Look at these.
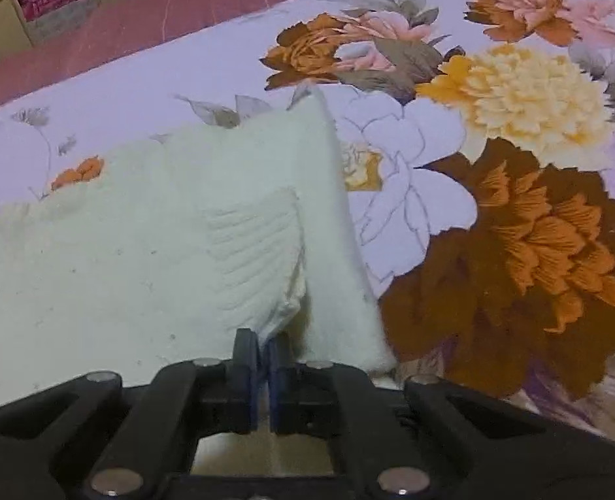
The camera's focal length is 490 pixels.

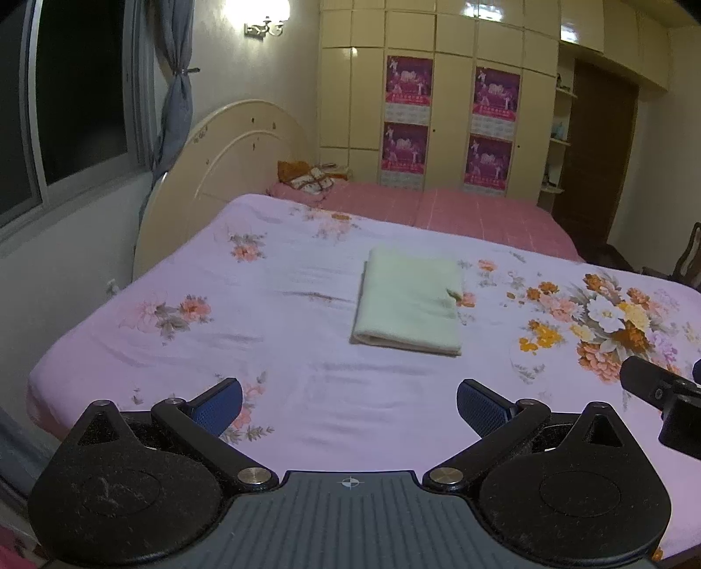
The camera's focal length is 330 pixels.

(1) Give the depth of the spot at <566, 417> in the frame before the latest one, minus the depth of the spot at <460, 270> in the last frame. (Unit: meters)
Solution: -0.605
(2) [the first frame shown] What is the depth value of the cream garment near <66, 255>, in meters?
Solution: 0.222
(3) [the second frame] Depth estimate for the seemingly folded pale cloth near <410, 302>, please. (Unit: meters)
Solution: 0.628
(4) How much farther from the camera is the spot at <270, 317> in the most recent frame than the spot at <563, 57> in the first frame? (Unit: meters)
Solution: 0.318
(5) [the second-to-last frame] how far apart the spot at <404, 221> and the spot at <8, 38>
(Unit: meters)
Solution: 2.502
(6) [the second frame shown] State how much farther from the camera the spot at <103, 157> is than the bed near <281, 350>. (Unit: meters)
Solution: 0.346
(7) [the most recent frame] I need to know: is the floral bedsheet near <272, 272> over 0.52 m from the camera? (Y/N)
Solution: Y.
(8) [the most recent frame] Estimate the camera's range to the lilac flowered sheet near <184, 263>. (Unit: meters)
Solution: 0.675
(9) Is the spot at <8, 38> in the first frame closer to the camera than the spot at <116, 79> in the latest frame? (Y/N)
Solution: N.
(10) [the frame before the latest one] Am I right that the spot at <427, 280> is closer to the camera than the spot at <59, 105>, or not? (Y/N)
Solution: Y.
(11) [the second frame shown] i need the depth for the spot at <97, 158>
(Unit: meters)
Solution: 0.829
